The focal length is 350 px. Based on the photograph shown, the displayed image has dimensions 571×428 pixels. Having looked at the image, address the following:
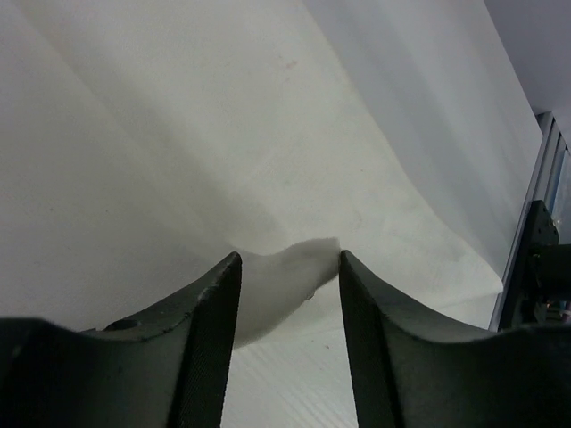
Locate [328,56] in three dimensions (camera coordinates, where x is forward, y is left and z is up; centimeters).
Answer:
(24.8, -2.7, 11.3)

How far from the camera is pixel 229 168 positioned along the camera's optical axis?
0.607 ft

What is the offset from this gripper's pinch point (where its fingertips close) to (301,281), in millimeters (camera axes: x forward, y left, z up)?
(48, -8, -18)

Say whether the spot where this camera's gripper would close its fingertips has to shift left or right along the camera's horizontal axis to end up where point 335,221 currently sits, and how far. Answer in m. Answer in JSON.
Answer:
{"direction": "right", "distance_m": 0.031}

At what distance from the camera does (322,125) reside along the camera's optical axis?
0.233 meters

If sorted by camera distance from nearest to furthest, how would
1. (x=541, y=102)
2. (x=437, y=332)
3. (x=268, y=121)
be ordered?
(x=437, y=332), (x=268, y=121), (x=541, y=102)

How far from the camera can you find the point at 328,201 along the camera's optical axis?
0.226 m

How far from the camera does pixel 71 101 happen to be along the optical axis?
144 millimetres

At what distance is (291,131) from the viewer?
0.215 metres

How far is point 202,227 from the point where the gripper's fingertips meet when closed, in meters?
0.048

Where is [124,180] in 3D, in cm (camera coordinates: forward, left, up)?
(15.2, 7.2, 1.5)

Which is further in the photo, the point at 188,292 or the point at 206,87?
the point at 206,87

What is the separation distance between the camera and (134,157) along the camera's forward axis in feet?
0.511

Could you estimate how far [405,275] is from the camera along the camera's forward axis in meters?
0.264

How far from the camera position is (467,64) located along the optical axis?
393 millimetres

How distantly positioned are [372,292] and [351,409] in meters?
0.150

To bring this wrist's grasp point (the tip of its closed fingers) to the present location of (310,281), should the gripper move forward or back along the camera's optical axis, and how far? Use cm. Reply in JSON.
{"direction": "forward", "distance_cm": 5.3}

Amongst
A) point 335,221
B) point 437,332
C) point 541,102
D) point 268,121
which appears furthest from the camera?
point 541,102

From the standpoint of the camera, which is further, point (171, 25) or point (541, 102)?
point (541, 102)

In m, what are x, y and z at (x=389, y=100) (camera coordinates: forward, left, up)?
(0.287, -0.081, 0.095)

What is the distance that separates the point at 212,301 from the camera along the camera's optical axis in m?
0.096

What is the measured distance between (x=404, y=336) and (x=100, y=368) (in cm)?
5.0

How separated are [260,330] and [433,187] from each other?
0.210 m

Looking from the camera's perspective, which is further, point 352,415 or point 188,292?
point 352,415

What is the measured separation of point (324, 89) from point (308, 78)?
0.015 m

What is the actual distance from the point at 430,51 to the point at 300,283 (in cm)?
28.2

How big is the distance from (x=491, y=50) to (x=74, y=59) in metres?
0.482
